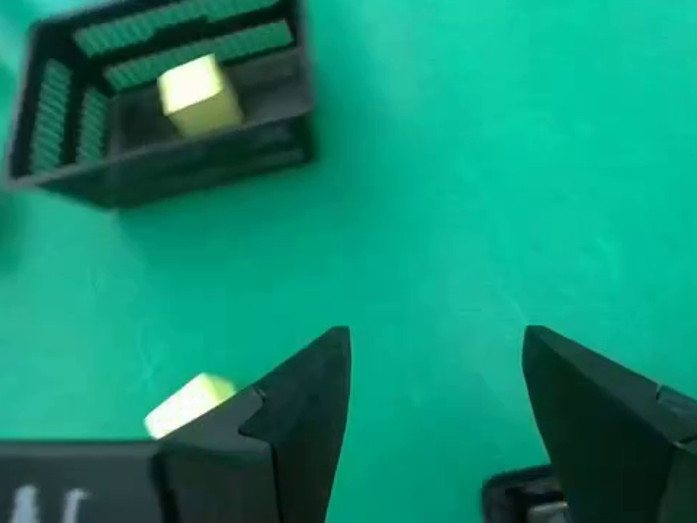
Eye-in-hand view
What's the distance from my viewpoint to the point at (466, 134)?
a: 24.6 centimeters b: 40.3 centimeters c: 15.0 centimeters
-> a
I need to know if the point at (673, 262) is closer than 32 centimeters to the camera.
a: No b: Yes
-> b
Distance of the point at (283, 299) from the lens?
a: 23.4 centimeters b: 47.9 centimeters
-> a
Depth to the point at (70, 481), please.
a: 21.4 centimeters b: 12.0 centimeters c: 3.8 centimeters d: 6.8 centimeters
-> c
